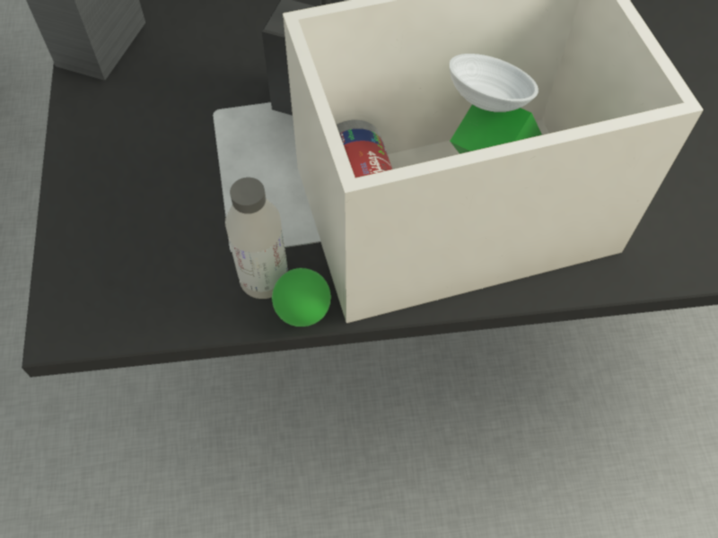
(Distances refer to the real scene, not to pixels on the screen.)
1. How much is the distance from pixel (507, 431) to pixel (667, 152)?
95.2 centimetres
2. Can you tell how far pixel (31, 474) is from the camera?
148.0 centimetres
3. Is the bottle at (255, 238) further away from the camera than pixel (189, 397)?
no
